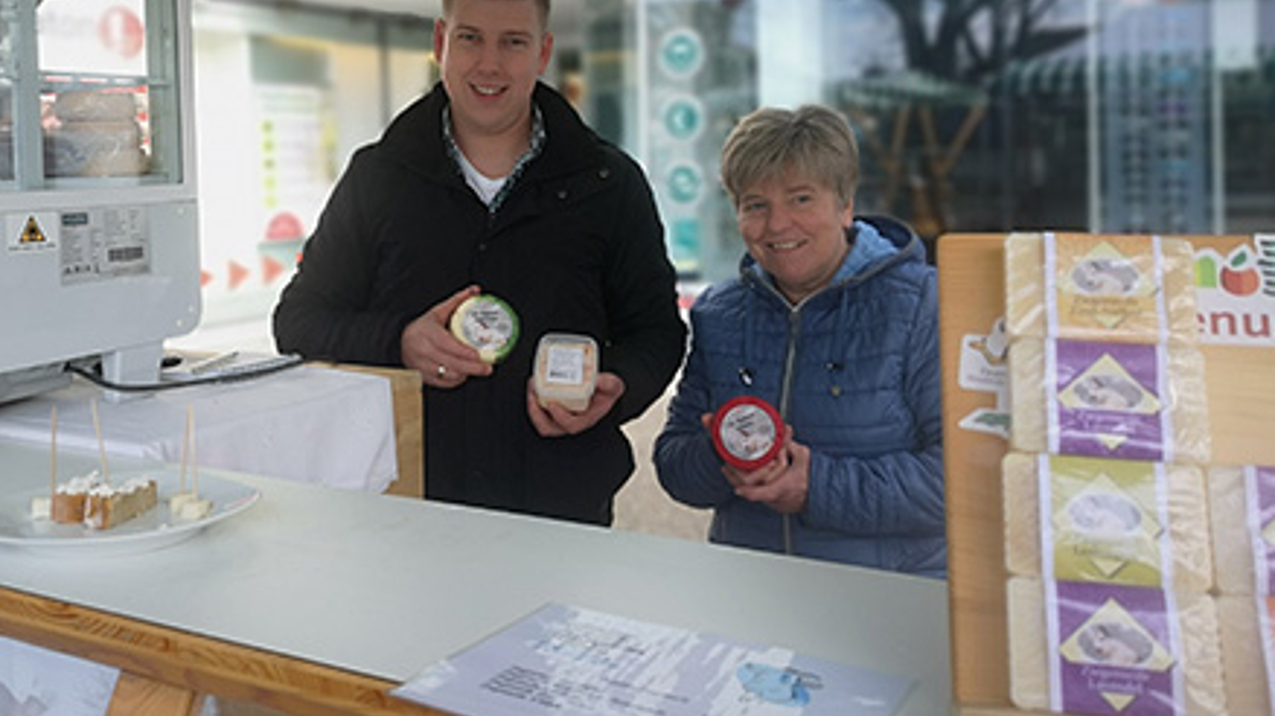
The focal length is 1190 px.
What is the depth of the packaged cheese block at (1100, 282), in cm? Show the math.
Opposite edges: (1003, 283), (1196, 289)
Physical size: about 16.1 cm
Size in pixels = sqrt((1196 - 1003)^2 + (289 - 283)^2) = 193 px
Depth = focal length * physical size / size in pixels = 1190 * 16.1 / 193 = 99.3 cm
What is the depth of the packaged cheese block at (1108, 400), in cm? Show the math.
Opposite edges: (1008, 395), (1209, 406)
Physical size: about 16.2 cm
Size in pixels = sqrt((1209 - 1008)^2 + (406 - 395)^2) = 201 px
Depth = focal length * physical size / size in pixels = 1190 * 16.2 / 201 = 95.9 cm
